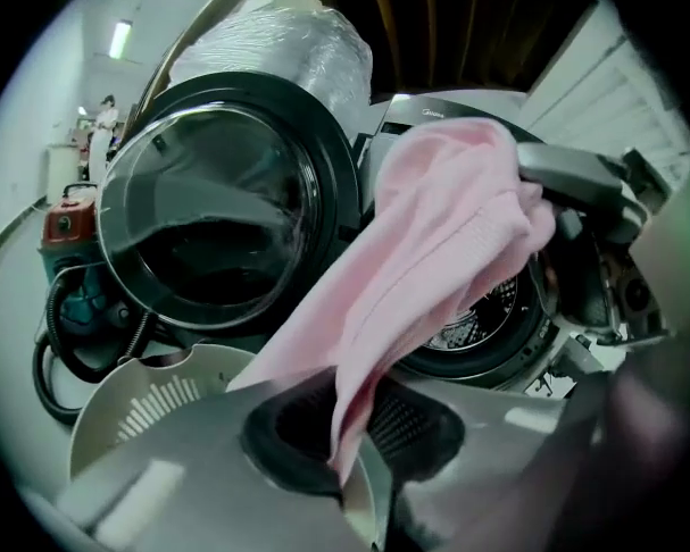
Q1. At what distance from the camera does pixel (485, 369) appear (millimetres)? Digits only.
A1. 289

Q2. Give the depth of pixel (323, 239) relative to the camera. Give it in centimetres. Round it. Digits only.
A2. 28

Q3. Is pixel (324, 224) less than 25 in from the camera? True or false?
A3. true

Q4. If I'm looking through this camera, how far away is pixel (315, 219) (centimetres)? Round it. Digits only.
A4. 25

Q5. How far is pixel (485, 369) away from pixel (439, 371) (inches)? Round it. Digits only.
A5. 4

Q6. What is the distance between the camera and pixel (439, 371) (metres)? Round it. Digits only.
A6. 0.34

